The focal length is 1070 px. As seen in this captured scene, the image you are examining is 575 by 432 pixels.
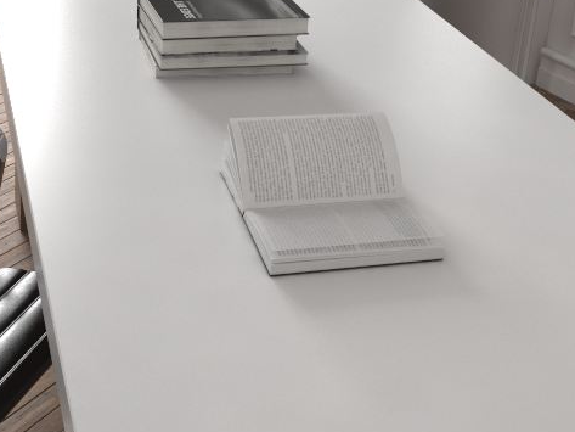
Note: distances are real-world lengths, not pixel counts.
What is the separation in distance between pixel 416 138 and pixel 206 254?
49cm

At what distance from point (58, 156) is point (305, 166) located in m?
0.36

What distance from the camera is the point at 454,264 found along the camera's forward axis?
1.35m

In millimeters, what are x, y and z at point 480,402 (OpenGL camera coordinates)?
(198, -189, -1115)

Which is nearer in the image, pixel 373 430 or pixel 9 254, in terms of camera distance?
pixel 373 430

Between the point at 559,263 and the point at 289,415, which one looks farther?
the point at 559,263

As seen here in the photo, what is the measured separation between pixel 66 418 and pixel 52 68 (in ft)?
2.79

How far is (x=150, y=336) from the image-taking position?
1.18 meters

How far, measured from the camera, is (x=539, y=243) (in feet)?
4.62

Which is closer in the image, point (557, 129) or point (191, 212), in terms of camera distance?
point (191, 212)

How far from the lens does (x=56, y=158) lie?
60.1 inches

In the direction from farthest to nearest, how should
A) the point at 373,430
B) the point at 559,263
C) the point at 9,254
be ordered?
1. the point at 9,254
2. the point at 559,263
3. the point at 373,430

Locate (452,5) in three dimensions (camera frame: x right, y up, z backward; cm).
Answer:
(67, 85, -427)

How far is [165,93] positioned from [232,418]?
806 mm

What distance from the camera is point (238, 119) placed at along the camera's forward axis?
145 centimetres

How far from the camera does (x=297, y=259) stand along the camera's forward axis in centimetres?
130

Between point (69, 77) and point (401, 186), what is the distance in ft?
2.09

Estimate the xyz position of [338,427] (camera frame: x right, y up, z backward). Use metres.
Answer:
(0.05, -0.20, -1.07)

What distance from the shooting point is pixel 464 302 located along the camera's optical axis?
4.18ft

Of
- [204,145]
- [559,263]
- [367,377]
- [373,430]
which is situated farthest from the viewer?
[204,145]

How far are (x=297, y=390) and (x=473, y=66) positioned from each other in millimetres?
1038

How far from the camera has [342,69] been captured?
192cm

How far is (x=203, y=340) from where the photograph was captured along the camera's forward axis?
1.18 m
